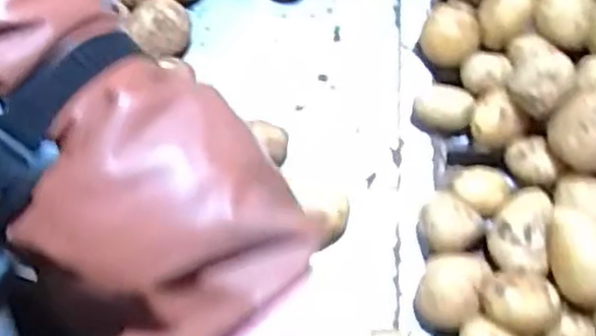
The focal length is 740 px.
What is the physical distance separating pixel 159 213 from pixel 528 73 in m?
0.316

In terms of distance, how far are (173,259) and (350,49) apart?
35.4 cm

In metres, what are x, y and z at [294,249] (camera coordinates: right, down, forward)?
(-0.001, 0.030, 0.279)

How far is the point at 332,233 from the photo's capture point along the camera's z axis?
1.617 feet

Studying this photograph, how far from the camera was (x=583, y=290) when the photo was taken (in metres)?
0.461

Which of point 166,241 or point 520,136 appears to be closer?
point 166,241

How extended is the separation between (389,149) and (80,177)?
311mm

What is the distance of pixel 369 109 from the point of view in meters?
0.560

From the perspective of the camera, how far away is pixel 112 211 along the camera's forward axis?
0.265 meters

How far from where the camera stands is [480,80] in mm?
534

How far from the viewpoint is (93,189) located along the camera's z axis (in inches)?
10.51

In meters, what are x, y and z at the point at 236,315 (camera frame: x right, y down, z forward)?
(-0.022, 0.052, 0.273)

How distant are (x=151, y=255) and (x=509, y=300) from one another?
263 mm

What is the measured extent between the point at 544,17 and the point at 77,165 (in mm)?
373

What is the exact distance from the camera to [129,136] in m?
0.272

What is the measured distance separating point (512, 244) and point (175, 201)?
291mm

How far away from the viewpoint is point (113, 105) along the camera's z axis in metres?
0.273

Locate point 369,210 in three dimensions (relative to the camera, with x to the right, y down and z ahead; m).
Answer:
(0.052, 0.029, 0.536)

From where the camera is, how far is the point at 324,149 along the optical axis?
0.553 metres
